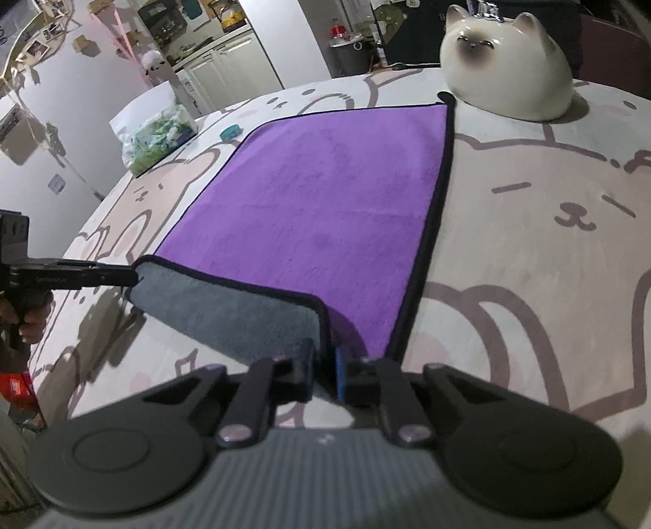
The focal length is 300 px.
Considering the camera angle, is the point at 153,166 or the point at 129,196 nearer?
the point at 129,196

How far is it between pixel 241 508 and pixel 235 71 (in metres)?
2.717

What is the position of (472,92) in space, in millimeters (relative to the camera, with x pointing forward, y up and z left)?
(262, 207, -164)

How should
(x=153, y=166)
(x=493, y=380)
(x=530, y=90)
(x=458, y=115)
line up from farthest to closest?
1. (x=153, y=166)
2. (x=458, y=115)
3. (x=530, y=90)
4. (x=493, y=380)

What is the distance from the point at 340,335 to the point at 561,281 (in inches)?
5.71

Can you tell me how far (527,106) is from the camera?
222mm

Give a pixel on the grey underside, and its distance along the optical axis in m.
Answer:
[228, 313], 0.210 m

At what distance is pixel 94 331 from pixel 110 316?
1.48 inches

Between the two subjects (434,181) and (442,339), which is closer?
(442,339)

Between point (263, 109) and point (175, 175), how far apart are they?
0.199 meters

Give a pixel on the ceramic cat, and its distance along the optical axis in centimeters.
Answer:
(505, 68), 20.6 centimeters

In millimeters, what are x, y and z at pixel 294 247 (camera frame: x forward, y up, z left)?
(236, 23, 24)

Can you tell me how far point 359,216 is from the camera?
230 mm

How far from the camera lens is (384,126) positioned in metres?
0.298

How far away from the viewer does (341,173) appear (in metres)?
0.271

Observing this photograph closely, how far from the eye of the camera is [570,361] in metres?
0.120

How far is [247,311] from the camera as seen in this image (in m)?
0.203

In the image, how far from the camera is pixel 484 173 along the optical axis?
21.6 centimetres

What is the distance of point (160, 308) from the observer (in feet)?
0.814
